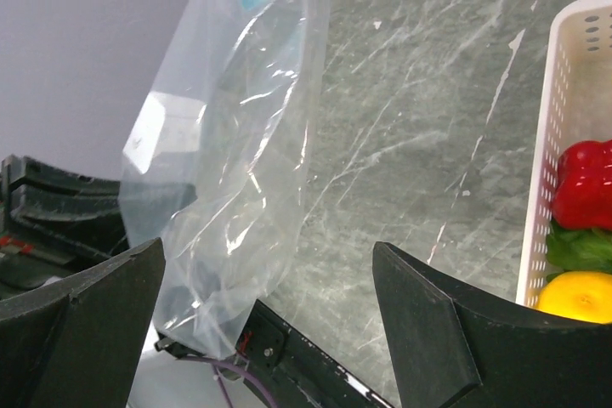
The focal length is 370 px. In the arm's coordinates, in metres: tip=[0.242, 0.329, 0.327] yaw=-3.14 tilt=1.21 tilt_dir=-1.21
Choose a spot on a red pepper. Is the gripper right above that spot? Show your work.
Red pepper: at (595, 197)
Where the gripper would land: (489, 264)
Error right in the picture ≈ 0.094 m
Error up in the picture ≈ 0.044 m
Picture right, in the arm's axes = (cos(yaw), sin(yaw)) = (cos(-3.14), sin(-3.14)) = (-1.000, -0.002)
Picture up, in the arm's axes = (-sin(yaw), cos(yaw)) = (0.002, -1.000)
Move = error right × picture right + error up × picture up = 0.094 × (-1.000, -0.002) + 0.044 × (0.002, -1.000) = (-0.094, -0.044) m
Target = tip + move = (0.242, 0.329) + (-0.094, -0.044) = (0.148, 0.285) m
Length of the move = √((-0.094)² + (-0.044)²) = 0.104 m
Lined up (within 0.02 m)? 0.104 ≥ 0.02, so no
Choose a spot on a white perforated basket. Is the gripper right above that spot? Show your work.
White perforated basket: at (585, 112)
Where the gripper would land: (489, 264)
Error right in the picture ≈ 0.094 m
Error up in the picture ≈ 0.136 m
Picture right, in the arm's axes = (cos(yaw), sin(yaw)) = (cos(-3.14), sin(-3.14)) = (-1.000, -0.002)
Picture up, in the arm's axes = (-sin(yaw), cos(yaw)) = (0.002, -1.000)
Move = error right × picture right + error up × picture up = 0.094 × (-1.000, -0.002) + 0.136 × (0.002, -1.000) = (-0.094, -0.136) m
Target = tip + move = (0.242, 0.329) + (-0.094, -0.136) = (0.148, 0.193) m
Length of the move = √((-0.094)² + (-0.136)²) = 0.165 m
Lined up (within 0.02 m)? 0.165 ≥ 0.02, so no
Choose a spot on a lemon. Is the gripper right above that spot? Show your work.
Lemon: at (590, 297)
Where the gripper would land: (489, 264)
Error right in the picture ≈ 0.082 m
Error up in the picture ≈ -0.026 m
Picture right, in the arm's axes = (cos(yaw), sin(yaw)) = (cos(-3.14), sin(-3.14)) = (-1.000, -0.002)
Picture up, in the arm's axes = (-sin(yaw), cos(yaw)) = (0.002, -1.000)
Move = error right × picture right + error up × picture up = 0.082 × (-1.000, -0.002) + (-0.026) × (0.002, -1.000) = (-0.082, 0.026) m
Target = tip + move = (0.242, 0.329) + (-0.082, 0.026) = (0.160, 0.355) m
Length of the move = √((-0.082)² + 0.026²) = 0.086 m
Lined up (within 0.02 m)? 0.086 ≥ 0.02, so no
